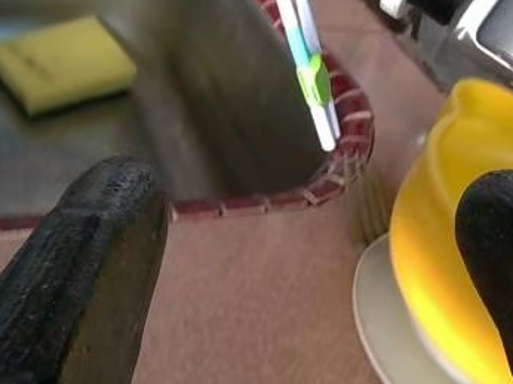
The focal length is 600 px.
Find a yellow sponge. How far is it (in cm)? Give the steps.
Pixel: (63, 64)
Opposite edges: (3, 82), (121, 48)
Apparent size = √((121 - 3)² + (82 - 48)²) = 123 px
Real size ≈ 9.3 cm
Depth = focal length · real size / apparent size = 600 · 9.3 / 123 = 45.4 cm
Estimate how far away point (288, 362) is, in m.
0.178
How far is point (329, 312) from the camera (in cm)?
19.8
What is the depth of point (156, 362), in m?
0.163
